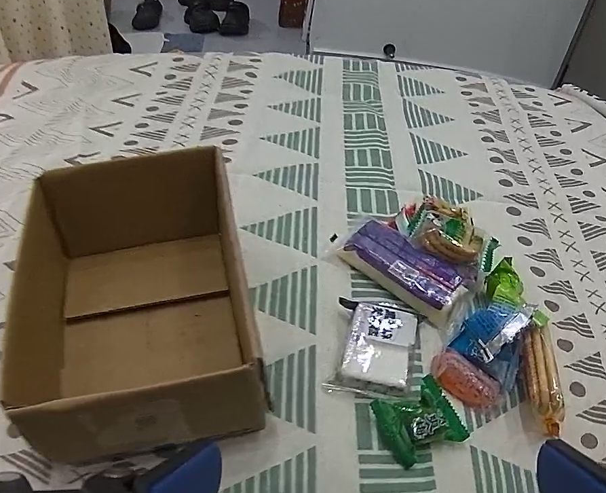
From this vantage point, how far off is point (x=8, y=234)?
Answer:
Approx. 454 millimeters
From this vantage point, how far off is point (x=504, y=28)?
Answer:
Approx. 1605 millimeters
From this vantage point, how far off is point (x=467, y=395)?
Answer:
Approx. 353 millimeters
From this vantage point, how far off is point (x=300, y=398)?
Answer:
Approx. 352 millimeters
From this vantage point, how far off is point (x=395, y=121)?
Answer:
Approx. 645 millimeters
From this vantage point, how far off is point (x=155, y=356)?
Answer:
Approx. 363 millimeters
